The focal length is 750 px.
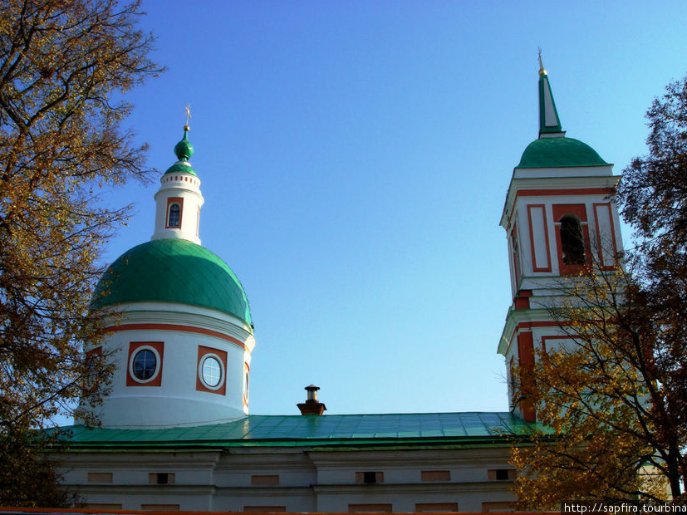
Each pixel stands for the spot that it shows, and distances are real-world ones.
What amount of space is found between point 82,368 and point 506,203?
17245mm

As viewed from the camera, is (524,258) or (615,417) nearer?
(615,417)

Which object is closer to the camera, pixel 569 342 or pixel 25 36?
pixel 25 36

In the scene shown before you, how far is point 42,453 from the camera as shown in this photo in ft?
43.8

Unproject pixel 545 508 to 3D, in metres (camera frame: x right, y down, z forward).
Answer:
(3.60, 4.49, 13.50)

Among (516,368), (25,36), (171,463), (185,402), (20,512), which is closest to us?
(20,512)

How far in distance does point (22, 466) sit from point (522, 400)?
363 inches

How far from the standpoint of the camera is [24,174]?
39.8ft

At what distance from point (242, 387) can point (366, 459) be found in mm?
7083

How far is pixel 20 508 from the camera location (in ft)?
29.2

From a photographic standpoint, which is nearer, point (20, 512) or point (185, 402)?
point (20, 512)

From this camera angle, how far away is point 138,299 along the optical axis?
2354 cm

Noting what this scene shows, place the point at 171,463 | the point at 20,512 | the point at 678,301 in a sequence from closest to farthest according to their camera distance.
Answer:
1. the point at 20,512
2. the point at 678,301
3. the point at 171,463

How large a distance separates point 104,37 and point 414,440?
12066 millimetres

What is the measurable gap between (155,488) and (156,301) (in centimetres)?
642

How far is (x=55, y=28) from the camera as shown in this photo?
13.1 m

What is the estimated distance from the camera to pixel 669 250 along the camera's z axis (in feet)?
37.2

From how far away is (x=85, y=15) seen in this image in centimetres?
1351

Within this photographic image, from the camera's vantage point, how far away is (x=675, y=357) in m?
10.9

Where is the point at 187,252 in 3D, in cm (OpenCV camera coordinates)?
(-527, -18, 2535)

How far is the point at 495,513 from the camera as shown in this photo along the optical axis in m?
8.27

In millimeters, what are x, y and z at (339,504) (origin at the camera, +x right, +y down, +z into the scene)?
(-103, 6067, 18500)

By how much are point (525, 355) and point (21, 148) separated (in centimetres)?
1499
